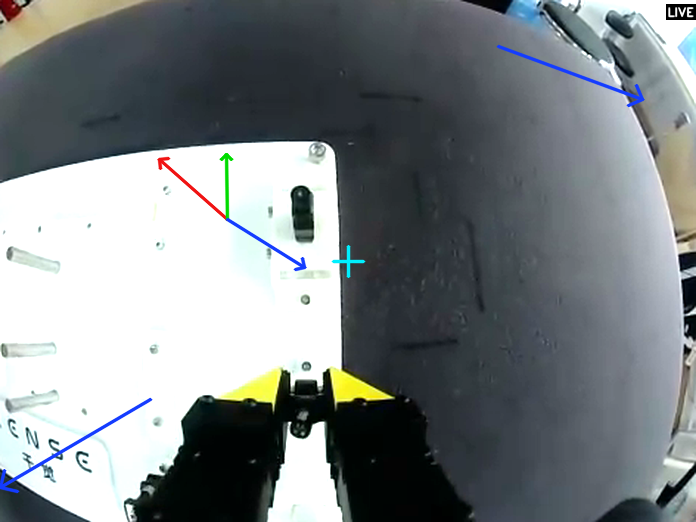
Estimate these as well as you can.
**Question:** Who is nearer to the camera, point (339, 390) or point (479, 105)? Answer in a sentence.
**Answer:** When point (339, 390) and point (479, 105) are compared by distance to the camera, the closer is point (339, 390).

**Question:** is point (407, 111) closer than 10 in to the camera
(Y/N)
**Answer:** Y

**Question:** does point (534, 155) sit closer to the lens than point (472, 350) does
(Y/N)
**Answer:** N

